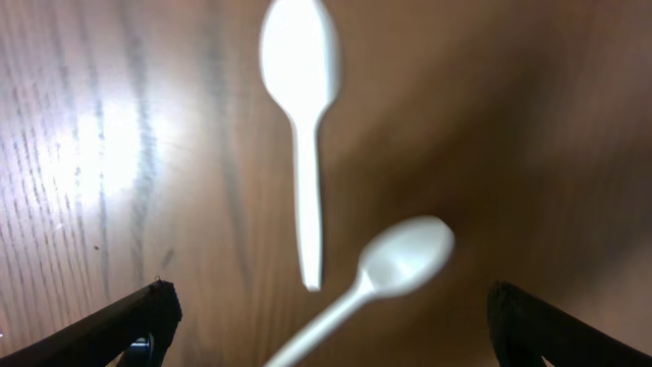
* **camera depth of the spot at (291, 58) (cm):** 17.4
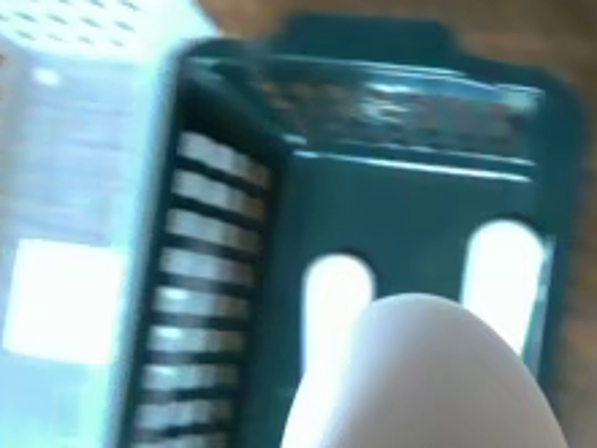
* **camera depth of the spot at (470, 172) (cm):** 32.2
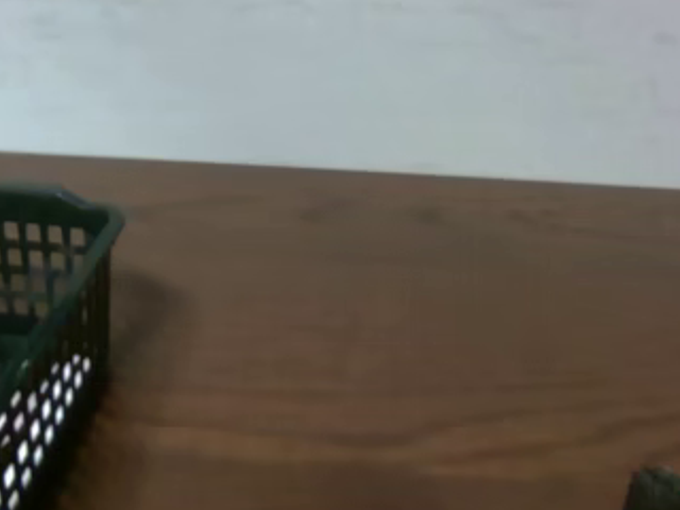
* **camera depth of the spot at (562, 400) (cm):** 37.5
